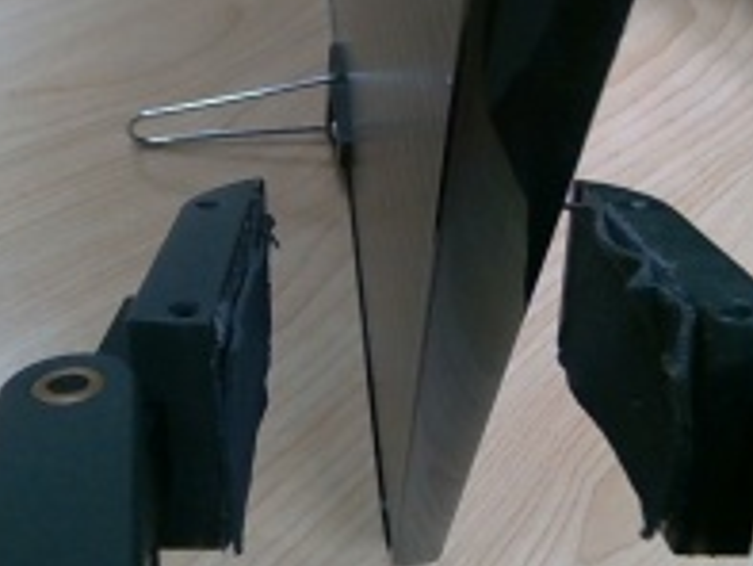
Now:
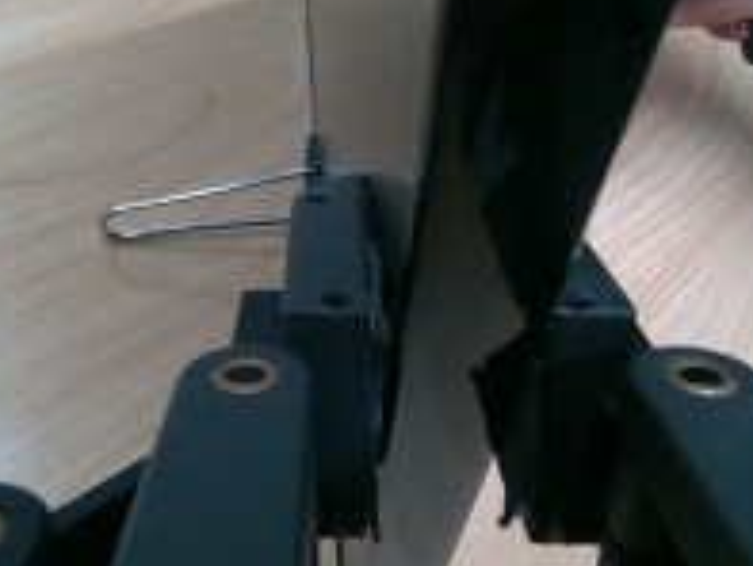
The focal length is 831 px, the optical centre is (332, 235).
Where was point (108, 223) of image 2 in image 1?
[136, 128]
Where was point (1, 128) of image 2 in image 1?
[34, 38]
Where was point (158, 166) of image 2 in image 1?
[186, 76]
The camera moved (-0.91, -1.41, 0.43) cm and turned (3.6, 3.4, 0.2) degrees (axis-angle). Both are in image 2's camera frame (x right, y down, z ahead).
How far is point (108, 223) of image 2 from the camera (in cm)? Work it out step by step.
In image 1: (136, 128)
Lens distortion: small
Corrected for the turn = (136, 128) rotated by (-3.6, -3.4, -0.2) degrees = (84, 180)
Parallax in y = 180 − 223 = -43 px
Pixels from centre = 180 − 235 = -55 px
Depth = (focal length × move down − pixels from centre × move ahead) / parallax = (831 × (-1.41) − (-55) × 0.43) / (-43) = (-1171.71 − (-23.65)) / (-43) = -1148.06 / (-43) = 26.7 cm
